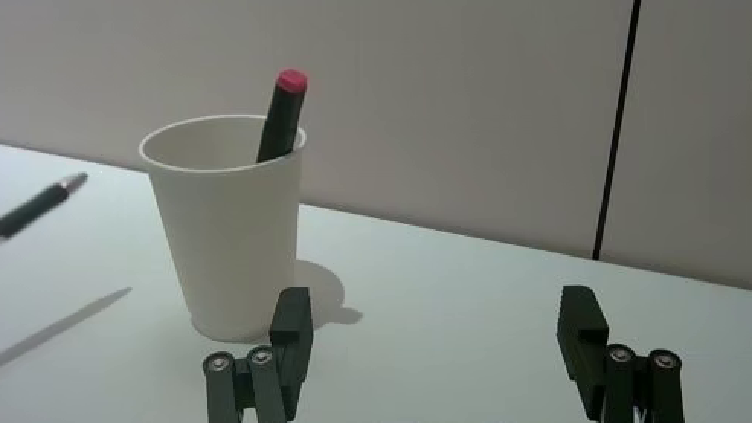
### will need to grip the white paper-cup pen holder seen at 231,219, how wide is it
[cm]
The white paper-cup pen holder seen at 231,219 measures 6.8 cm across.

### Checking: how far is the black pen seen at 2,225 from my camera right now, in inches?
The black pen seen at 2,225 has a depth from the camera of 12.2 in.

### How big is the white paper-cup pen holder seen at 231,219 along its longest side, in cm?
From one end to the other, the white paper-cup pen holder seen at 231,219 is roughly 13.0 cm.

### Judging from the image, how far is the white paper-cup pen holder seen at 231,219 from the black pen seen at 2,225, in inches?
The distance of the white paper-cup pen holder seen at 231,219 from the black pen seen at 2,225 is about 4.9 in.

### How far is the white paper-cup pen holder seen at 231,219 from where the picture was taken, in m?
Looking through the camera, the white paper-cup pen holder seen at 231,219 is about 0.298 m away.

